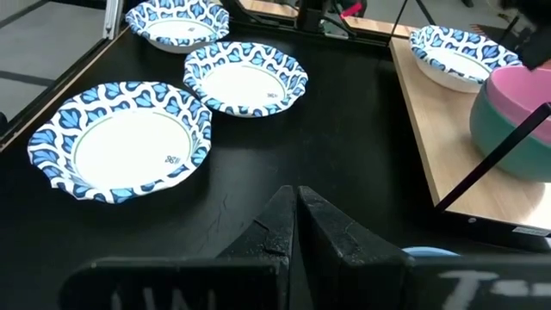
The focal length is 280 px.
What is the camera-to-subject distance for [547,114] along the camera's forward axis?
0.187 meters

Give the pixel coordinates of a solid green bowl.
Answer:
(509,157)

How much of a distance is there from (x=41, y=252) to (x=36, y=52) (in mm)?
2025

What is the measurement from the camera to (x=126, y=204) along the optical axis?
0.299m

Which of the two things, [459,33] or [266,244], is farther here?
[459,33]

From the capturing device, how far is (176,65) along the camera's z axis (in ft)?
1.601

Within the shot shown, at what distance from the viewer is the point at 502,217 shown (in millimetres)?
288

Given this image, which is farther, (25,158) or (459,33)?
(459,33)

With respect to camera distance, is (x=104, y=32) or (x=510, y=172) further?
(x=104, y=32)

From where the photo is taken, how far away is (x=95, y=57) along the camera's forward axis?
18.76 inches

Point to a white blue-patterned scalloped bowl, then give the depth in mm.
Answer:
[459, 52], 492 mm

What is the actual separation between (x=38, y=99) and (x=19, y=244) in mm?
234

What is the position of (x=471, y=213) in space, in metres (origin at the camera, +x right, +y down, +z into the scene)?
(0.203, 0.059, 0.286)

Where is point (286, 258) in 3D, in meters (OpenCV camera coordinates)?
(0.002, 0.021, 0.057)

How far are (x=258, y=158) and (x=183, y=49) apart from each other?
10.04 inches

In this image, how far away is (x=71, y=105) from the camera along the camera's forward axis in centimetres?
32.1

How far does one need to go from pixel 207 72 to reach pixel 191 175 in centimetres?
18.9

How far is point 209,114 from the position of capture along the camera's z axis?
1.104 feet

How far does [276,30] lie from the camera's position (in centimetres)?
59.9
